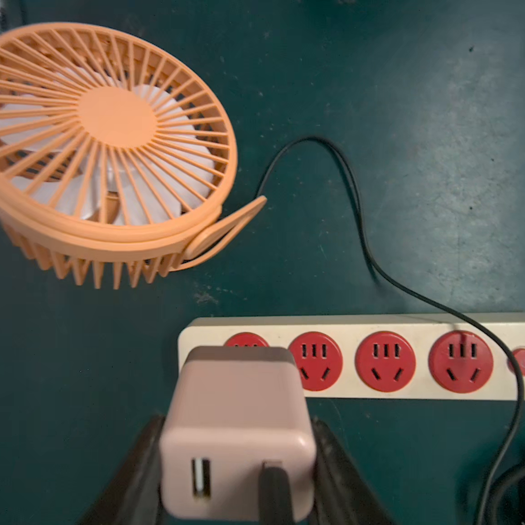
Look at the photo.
[request] 60 millimeters of clearance, enough for the adapter? Format: JSON
[reply] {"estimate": true}
[request] Could you estimate how far the orange desk fan is from the camera in millimetres? Format: JSON
[reply] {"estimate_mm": 144}
